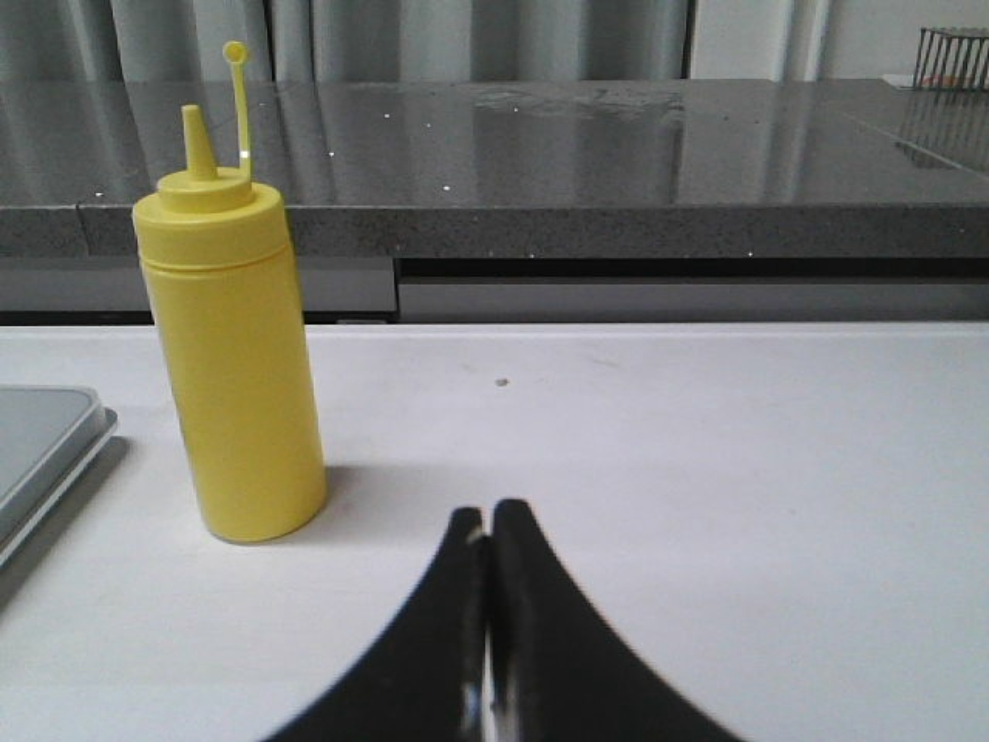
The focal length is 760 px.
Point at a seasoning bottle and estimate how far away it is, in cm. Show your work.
Location: (234, 356)
Opposite edges: (153, 313), (299, 280)
Size in the image = sqrt((299 - 153)^2 + (313 - 280)^2) = 150 px
Physical size: about 6.1 cm
Depth = focal length * physical size / size in the image = 760 * 6.1 / 150 = 30.9 cm
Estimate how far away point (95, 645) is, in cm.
32.0
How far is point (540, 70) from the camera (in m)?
1.128
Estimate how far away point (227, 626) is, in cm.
32.8
